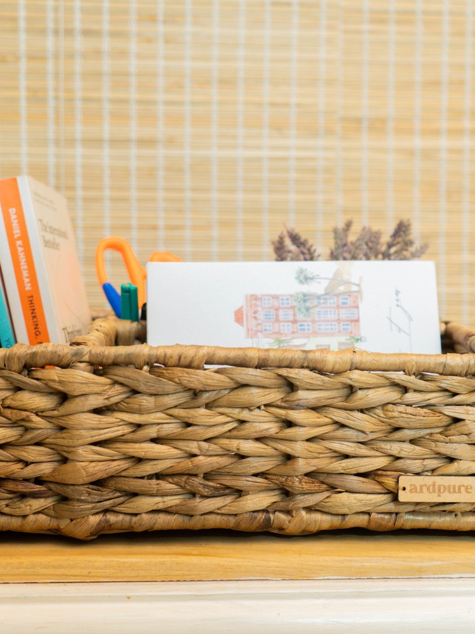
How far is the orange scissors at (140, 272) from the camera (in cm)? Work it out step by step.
Opposite edges: (95, 261), (181, 261)
Actual size across the view ~ 11.2 cm
Size in the image = 181 - 95 = 86 px
Focal length ~ 600 px
Depth = focal length * actual size / size in the image = 600 * 11.2 / 86 = 78.1 cm
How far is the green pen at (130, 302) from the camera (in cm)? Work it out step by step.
Opposite edges: (129, 282), (129, 320)
Actual size across the view ~ 4.6 cm
Size in the image = 320 - 282 = 38 px
Depth = focal length * actual size / size in the image = 600 * 4.6 / 38 = 72.6 cm
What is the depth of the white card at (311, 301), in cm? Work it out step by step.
Opposite edges: (148, 307), (439, 307)
Actual size across the view ~ 28.3 cm
Size in the image = 439 - 148 = 291 px
Depth = focal length * actual size / size in the image = 600 * 28.3 / 291 = 58.4 cm
